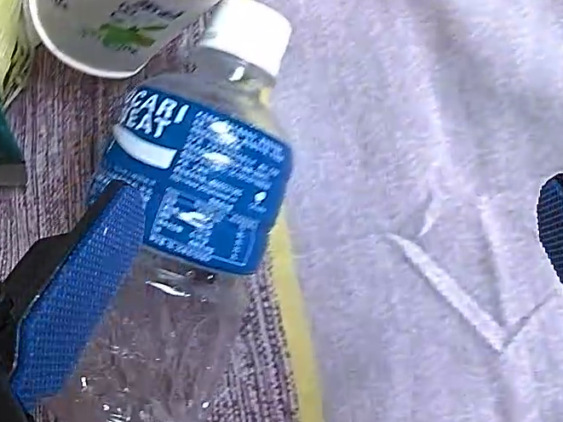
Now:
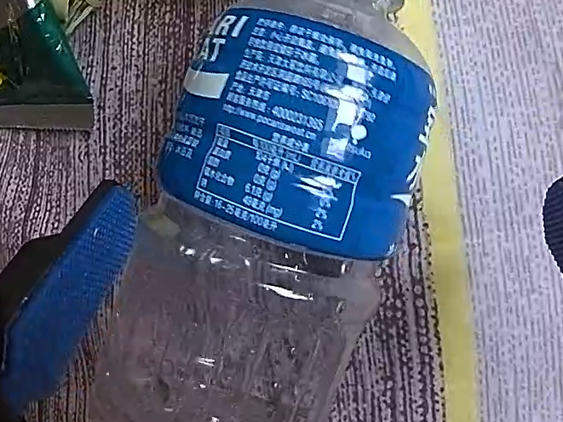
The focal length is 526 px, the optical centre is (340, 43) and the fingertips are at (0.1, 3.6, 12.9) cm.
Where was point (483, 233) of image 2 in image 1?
[308, 249]
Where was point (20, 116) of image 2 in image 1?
out of view
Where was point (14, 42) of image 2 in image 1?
out of view
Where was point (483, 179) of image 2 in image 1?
[306, 208]
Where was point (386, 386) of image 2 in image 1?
[249, 372]
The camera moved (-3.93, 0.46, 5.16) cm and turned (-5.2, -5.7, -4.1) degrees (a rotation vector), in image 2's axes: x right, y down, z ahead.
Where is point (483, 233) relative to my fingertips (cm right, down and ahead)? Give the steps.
In image 1: (308, 249)
Lens distortion: too large to triangulate
Estimated depth ~ 14.0 cm
Right of the camera ~ 4.1 cm
Down from the camera ~ 5.5 cm
From the fingertips = (right, down, depth) - fingertips = (4.1, 5.5, 14.0) - (0.1, 3.6, 12.9) = (4.0, 1.9, 1.1) cm
Between the fingers? no
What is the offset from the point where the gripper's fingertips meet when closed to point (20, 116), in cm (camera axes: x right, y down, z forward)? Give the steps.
In image 1: out of view, so can't triangulate
Estimated depth ~ 20.6 cm
Right of the camera ~ -14.6 cm
Down from the camera ~ 3.3 cm
From the fingertips = (right, down, depth) - fingertips = (-14.6, 3.3, 20.6) - (0.1, 3.6, 12.9) = (-14.7, -0.3, 7.7) cm
Between the fingers? no
